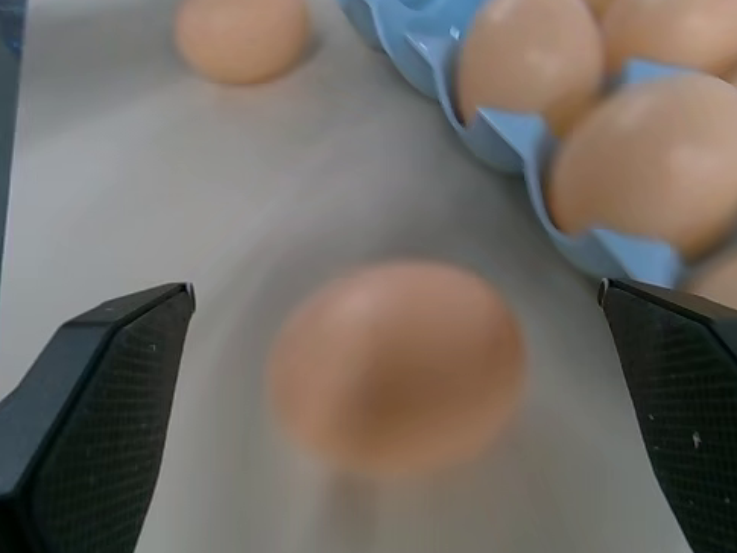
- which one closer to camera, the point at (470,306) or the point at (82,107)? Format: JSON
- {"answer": "point at (470,306)"}
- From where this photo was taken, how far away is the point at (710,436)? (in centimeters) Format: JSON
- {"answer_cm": 7.2}
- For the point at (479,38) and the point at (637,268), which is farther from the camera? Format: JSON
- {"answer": "point at (479,38)"}
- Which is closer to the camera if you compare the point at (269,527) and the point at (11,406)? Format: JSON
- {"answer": "point at (11,406)"}
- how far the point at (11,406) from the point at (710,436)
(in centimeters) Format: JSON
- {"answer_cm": 7.9}
